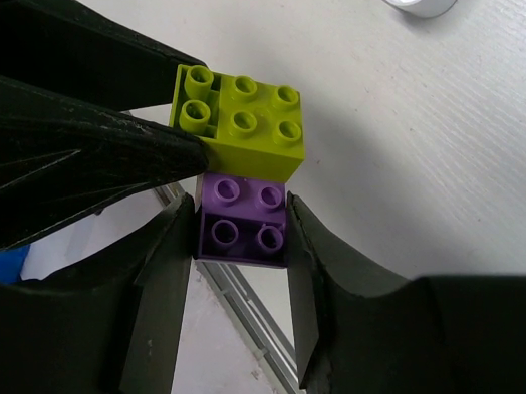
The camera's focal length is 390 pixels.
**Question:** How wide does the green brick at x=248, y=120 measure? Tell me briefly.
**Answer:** Approximately 1.8 in.

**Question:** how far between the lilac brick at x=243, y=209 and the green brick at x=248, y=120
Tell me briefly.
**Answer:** Around 1.2 in, point to point.

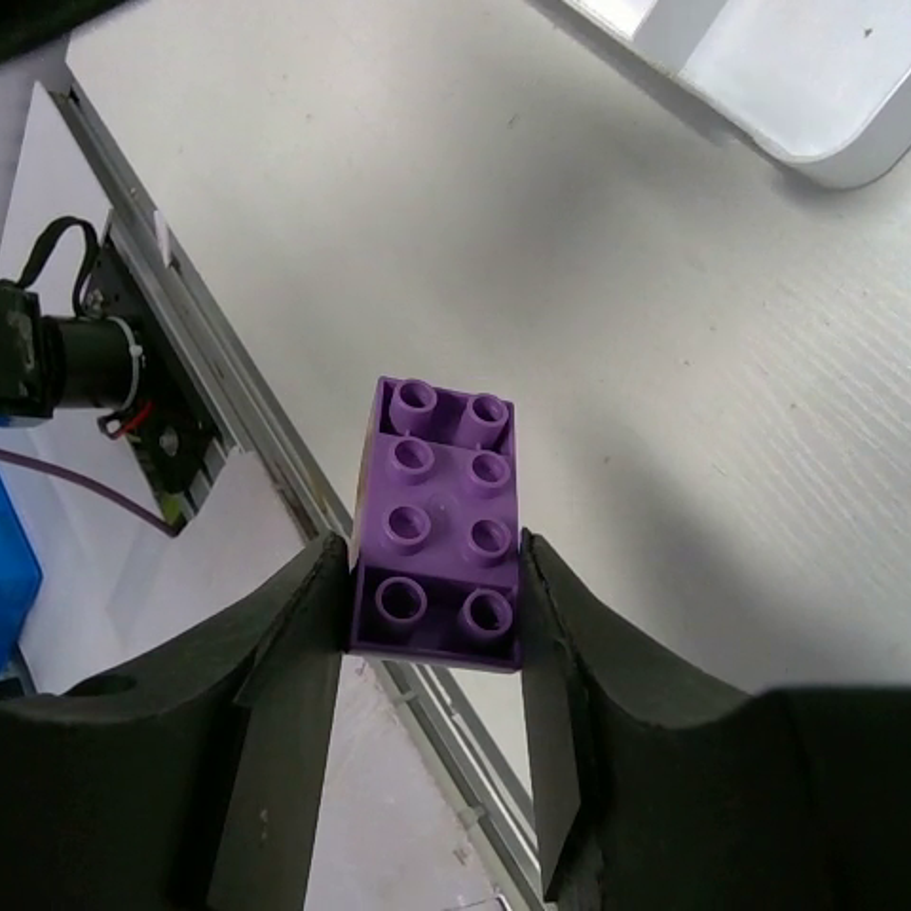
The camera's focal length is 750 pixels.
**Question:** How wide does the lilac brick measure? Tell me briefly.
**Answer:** Approximately 1.2 in.

